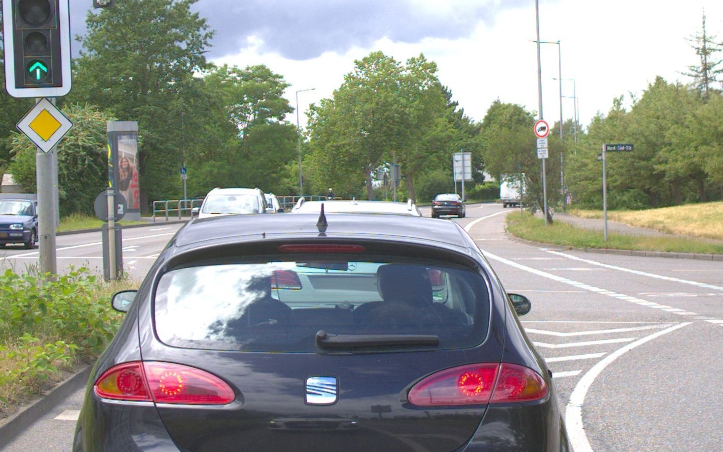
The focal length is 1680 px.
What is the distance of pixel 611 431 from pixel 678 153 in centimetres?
6806

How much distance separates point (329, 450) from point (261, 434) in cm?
22

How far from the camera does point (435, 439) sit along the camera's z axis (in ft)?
17.1

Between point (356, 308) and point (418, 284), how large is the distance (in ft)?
0.75

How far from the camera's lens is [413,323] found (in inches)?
236

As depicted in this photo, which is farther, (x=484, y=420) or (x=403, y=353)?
(x=403, y=353)

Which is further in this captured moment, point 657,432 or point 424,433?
point 657,432

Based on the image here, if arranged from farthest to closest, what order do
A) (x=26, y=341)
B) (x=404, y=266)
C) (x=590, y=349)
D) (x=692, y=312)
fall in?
(x=692, y=312) > (x=590, y=349) > (x=26, y=341) > (x=404, y=266)

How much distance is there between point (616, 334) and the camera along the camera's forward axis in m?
19.0

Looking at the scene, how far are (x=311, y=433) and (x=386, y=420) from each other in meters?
0.24

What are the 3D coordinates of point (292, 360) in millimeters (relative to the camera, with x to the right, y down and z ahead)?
(-239, 462, 5832)

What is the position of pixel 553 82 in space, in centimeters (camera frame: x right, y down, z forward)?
(734, -545, 6441)

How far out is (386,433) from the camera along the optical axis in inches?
205

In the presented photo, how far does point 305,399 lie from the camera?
5243 millimetres

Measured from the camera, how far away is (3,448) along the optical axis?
9.71 m

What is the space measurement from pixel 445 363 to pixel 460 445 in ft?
0.88

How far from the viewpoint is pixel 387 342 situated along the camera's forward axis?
608 cm

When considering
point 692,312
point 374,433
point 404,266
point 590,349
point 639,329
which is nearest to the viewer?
point 374,433

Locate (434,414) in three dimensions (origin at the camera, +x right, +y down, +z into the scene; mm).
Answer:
(230, 590, 5324)

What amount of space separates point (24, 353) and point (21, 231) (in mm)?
35192

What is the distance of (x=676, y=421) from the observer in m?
11.7

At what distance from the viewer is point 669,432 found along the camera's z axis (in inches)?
437

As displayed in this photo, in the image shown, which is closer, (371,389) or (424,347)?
(371,389)
